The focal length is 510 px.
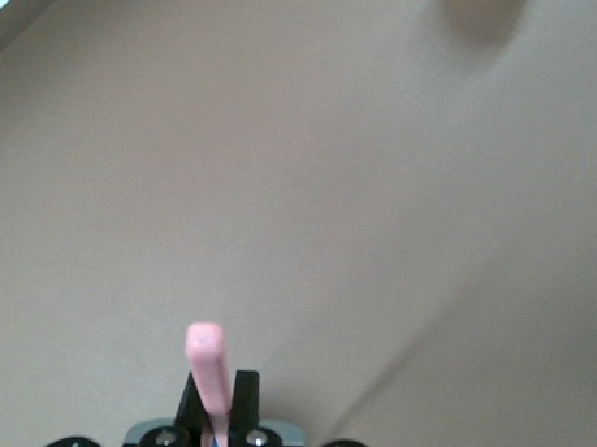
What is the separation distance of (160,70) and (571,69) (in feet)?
1.28

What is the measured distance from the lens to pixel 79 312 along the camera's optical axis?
0.44 meters

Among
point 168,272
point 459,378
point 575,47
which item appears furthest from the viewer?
point 575,47

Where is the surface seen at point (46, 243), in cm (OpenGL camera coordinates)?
(-23.9, -1.9, -45.8)

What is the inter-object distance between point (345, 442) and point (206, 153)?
391 millimetres

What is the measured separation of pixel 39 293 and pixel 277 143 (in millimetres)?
261

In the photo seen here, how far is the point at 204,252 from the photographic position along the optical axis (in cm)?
45.1

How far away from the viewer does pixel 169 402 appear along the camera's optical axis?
42.2 cm

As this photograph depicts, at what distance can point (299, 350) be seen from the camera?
16.91 inches

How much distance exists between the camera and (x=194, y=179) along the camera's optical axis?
46.8cm

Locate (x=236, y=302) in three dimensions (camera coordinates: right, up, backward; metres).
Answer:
(-0.055, -0.069, -0.441)

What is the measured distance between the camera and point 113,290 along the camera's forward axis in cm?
44.6

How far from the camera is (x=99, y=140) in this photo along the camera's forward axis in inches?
18.92

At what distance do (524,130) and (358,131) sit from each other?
149 millimetres

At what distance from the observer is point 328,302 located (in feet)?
1.44

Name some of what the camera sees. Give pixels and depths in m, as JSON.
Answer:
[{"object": "chopstick", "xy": [211, 382], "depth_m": 0.115}]

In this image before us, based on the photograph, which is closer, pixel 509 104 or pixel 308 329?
pixel 308 329

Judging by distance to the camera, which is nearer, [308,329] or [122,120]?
[308,329]
